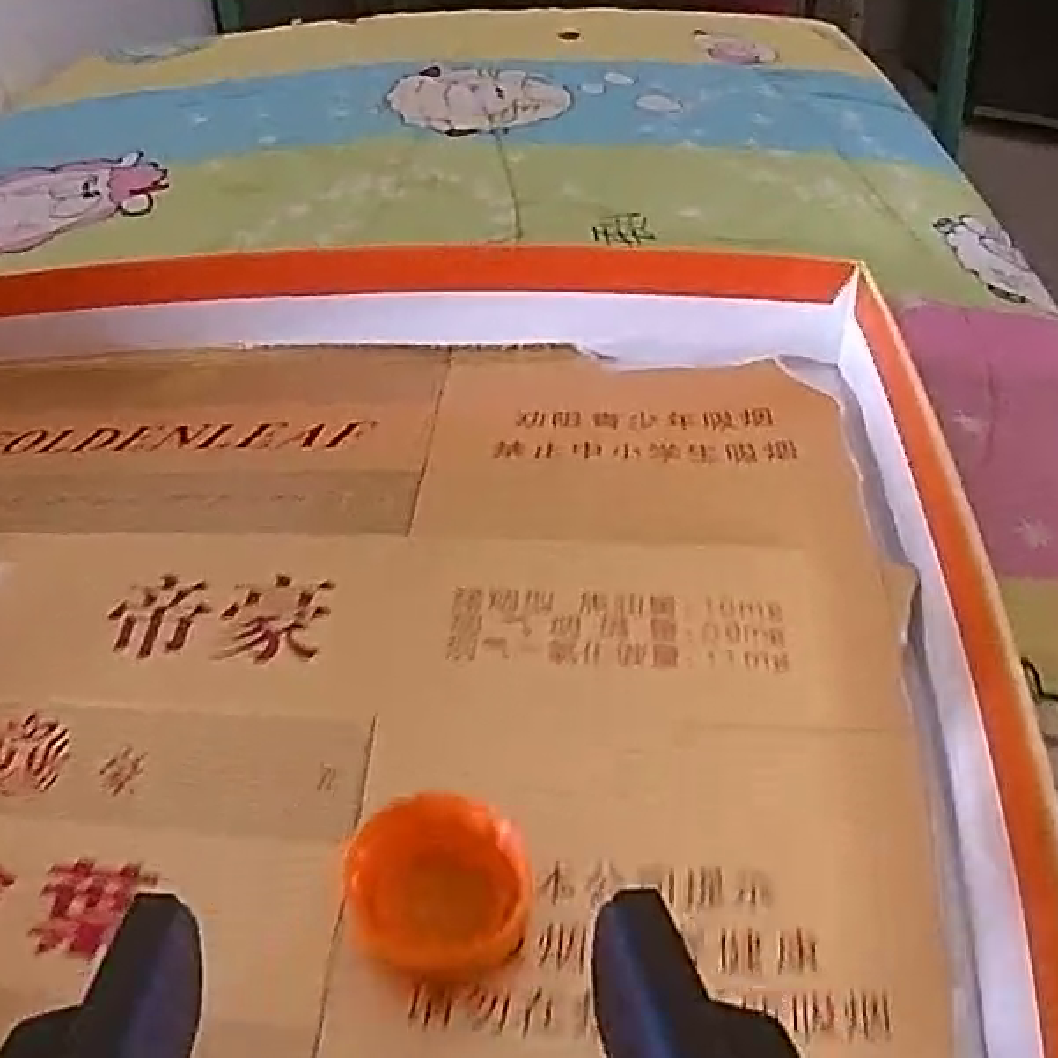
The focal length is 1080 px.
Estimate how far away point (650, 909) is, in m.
0.11
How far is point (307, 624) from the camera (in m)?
0.22
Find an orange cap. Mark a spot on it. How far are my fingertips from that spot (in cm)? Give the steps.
Where the fingertips would meet: pixel (415, 937), depth ~ 12.9 cm
Orange cap: pixel (439, 884), depth ~ 17.4 cm
Forward = object depth - fingertip depth = 17.4 - 12.9 = 4.5 cm
Right of the fingertips ~ 0.4 cm
Down from the fingertips ~ 0.4 cm
Straight-line distance = sqrt(forward**2 + right**2 + down**2) = sqrt(4.5**2 + 0.4**2 + 0.4**2) = 4.5 cm
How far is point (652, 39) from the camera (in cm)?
52.5
